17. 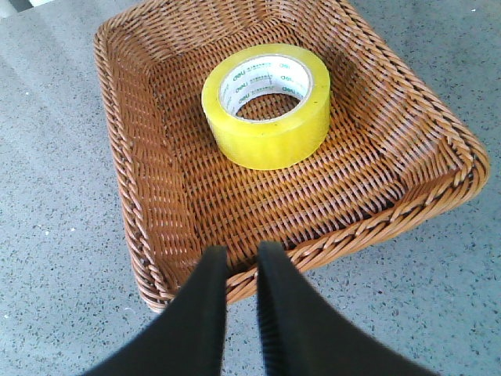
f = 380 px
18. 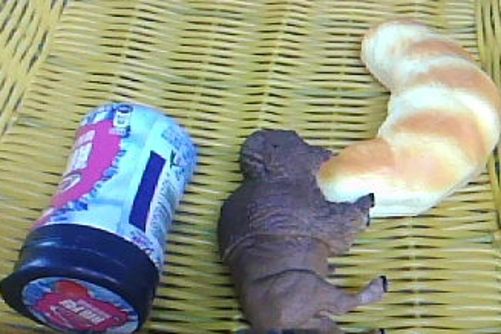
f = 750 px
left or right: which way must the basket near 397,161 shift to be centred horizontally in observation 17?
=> left
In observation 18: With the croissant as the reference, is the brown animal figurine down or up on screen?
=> down
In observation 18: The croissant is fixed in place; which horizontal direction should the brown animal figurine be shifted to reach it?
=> right
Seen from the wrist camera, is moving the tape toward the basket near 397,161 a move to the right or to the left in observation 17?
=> right
